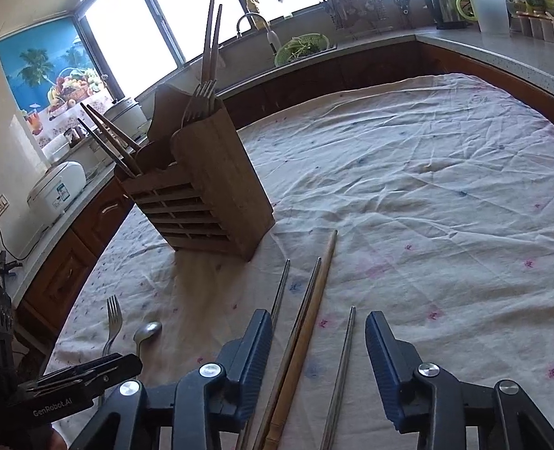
[request] I want to know how far the surface at (468, 344) is from the camera.
[reply] It's about 12.3 cm away.
[request] Is the wooden chopstick at (306, 333) farther from the camera than the surface at (362, 79), or is it the other way around?
[reply] The farther one is the surface at (362, 79).
[request] Estimate the distance between the camera and the surface at (266, 388).
[reply] 16.3 cm.
[request] Need depth of the metal chopstick at (338, 383) from the camera.
[reply] Its depth is about 14.5 cm.
[request] From the metal chopstick at (338, 383), how far is the wooden chopstick at (306, 333)?
[reply] The distance is about 4.4 cm.
[request] Need the farther of the surface at (403, 17) and the surface at (295, 397) from the camera.
[reply] The surface at (403, 17), by depth.
[request] quick q: the surface at (243, 398) farther from cam than the surface at (293, 259)? Yes or no?
[reply] no
